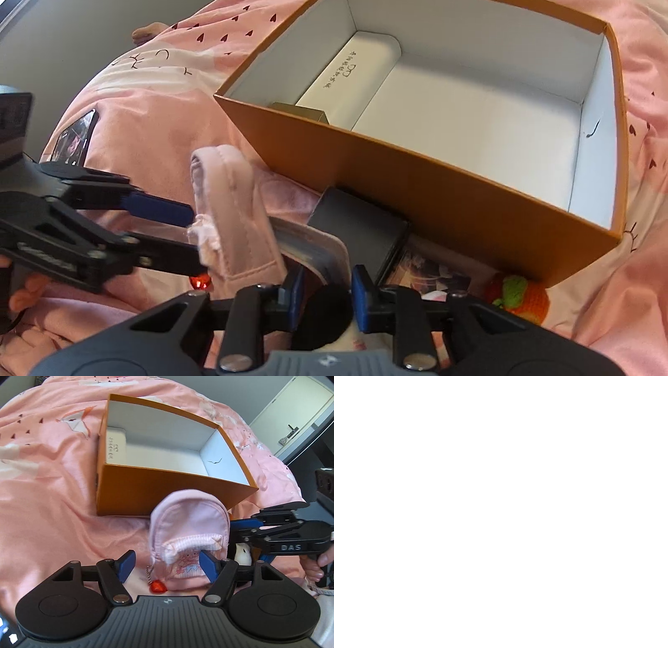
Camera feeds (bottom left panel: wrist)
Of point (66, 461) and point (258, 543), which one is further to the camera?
point (66, 461)

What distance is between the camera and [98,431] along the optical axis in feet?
0.957

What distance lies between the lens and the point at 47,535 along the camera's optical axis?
11.6cm

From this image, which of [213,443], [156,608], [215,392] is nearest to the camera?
[156,608]

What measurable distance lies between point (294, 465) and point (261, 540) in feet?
7.731

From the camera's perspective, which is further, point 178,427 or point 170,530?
point 178,427

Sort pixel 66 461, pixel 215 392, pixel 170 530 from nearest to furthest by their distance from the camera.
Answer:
pixel 170 530
pixel 66 461
pixel 215 392

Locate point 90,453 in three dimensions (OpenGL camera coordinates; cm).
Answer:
(-14.9, 12.1, -26.0)

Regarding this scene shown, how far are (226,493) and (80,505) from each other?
0.249 m

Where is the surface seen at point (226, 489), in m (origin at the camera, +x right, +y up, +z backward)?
(0.101, 0.044, -0.251)

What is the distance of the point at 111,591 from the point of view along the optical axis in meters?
0.063

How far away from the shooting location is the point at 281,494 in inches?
15.26

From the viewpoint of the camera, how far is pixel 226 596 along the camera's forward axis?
60mm

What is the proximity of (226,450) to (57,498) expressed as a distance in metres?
0.379

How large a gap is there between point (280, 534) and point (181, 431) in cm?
34.1

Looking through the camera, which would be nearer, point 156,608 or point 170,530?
point 156,608

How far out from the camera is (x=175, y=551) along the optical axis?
0.142m

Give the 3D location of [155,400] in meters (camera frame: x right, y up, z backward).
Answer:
(-0.041, 0.399, -0.434)

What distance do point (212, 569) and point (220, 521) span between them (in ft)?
0.164

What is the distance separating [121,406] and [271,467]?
1.897 ft

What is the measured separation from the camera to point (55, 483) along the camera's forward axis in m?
0.196

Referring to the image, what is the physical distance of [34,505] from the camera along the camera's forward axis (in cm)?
11.9

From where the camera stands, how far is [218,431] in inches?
14.41
